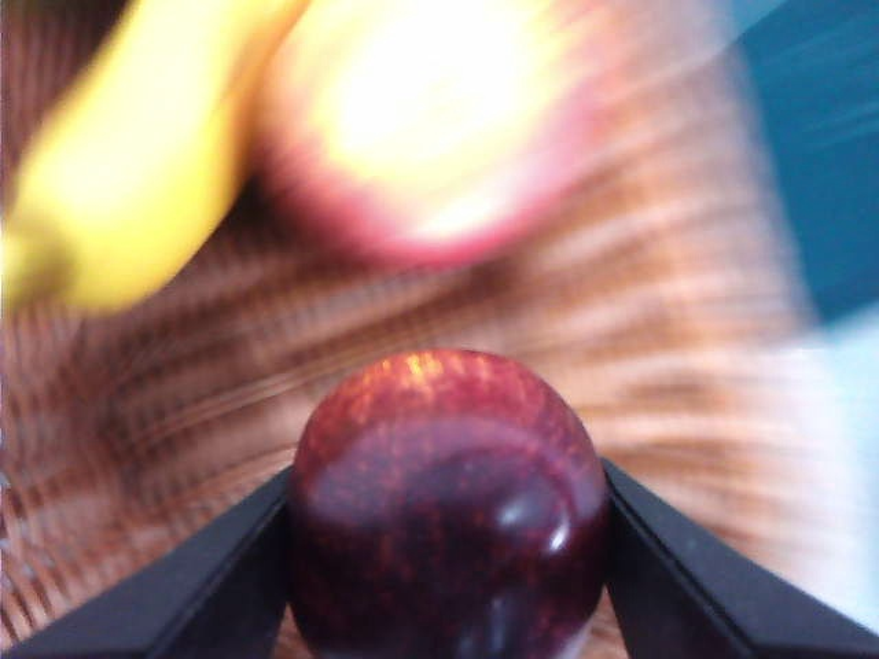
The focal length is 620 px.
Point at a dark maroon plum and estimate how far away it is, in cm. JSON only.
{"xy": [449, 490], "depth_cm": 9.2}
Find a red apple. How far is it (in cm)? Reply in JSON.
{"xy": [426, 126], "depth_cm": 12.9}
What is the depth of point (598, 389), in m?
0.192
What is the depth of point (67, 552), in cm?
15.1
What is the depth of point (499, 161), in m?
0.131
